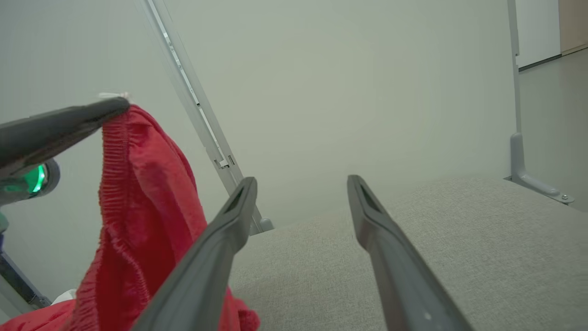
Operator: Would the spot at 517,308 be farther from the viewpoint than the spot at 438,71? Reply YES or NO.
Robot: NO
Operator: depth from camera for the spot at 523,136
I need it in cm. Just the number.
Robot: 87.5
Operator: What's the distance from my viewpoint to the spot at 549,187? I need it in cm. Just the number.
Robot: 73.1
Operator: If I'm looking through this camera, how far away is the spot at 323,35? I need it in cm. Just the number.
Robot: 66.8
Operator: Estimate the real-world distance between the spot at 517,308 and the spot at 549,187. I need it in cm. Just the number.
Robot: 83.6
